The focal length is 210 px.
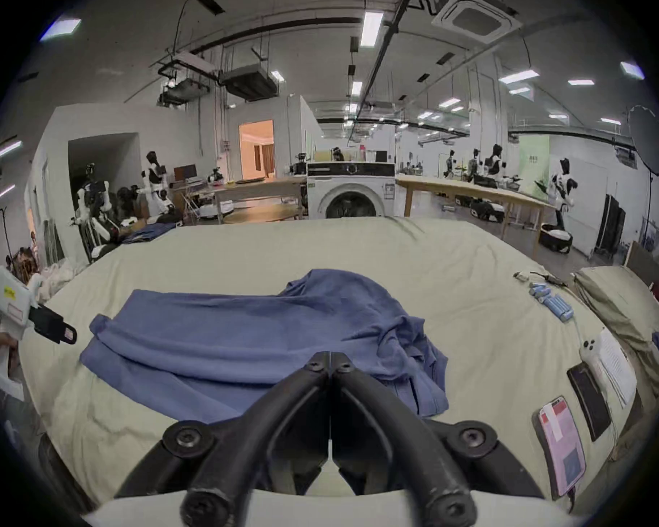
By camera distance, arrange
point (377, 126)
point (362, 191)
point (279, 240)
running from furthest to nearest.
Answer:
point (377, 126)
point (362, 191)
point (279, 240)

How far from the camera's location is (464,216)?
343.8 cm

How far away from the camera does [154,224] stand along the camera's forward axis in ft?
3.072

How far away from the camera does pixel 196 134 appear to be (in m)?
4.420

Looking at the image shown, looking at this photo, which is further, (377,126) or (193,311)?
(377,126)

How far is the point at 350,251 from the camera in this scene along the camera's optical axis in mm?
597

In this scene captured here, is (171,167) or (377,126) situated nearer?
(171,167)

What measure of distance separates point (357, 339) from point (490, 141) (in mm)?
6991

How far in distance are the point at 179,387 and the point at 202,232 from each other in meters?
0.855

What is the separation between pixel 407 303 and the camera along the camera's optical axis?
0.375 m

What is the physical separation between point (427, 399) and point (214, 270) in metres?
0.562

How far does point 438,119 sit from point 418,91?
1404 millimetres

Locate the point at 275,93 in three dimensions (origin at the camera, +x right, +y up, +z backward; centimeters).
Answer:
(-157.9, 499.1, -452.0)

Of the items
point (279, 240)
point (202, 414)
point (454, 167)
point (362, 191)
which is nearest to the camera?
point (202, 414)

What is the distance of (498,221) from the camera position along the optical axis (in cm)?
306.0

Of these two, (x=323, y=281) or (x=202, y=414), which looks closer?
(x=202, y=414)

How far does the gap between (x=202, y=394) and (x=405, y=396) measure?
0.847 feet

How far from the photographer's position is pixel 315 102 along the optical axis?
21.703 ft

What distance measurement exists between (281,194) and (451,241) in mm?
1230

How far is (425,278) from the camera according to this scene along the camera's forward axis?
45.4 centimetres

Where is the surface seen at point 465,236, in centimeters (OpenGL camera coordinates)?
(55.3, 10.9, -71.7)

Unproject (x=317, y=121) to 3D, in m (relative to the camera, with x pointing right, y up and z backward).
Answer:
(-0.480, 5.645, -6.913)

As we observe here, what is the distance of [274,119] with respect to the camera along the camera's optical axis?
4965mm
